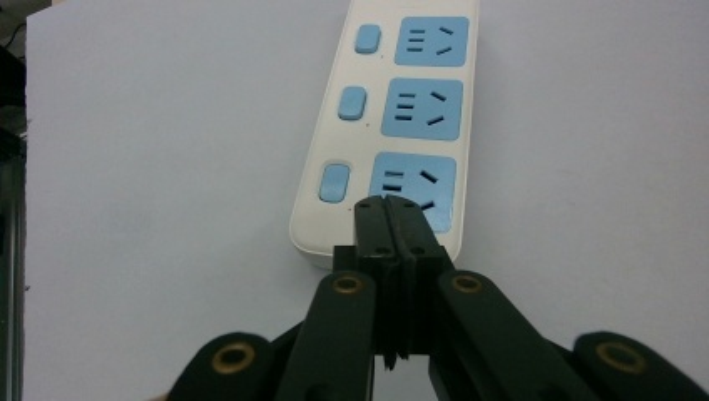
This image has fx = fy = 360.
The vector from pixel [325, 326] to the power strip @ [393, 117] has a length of 12.4 cm.
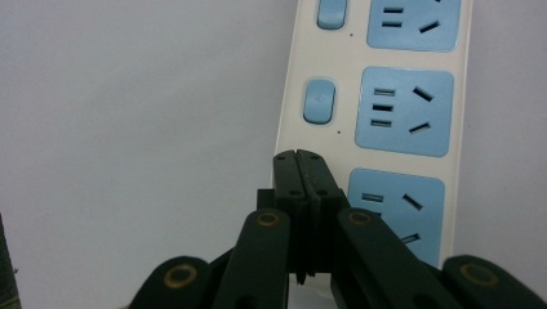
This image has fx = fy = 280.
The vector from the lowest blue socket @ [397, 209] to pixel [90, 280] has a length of 16.5 cm.
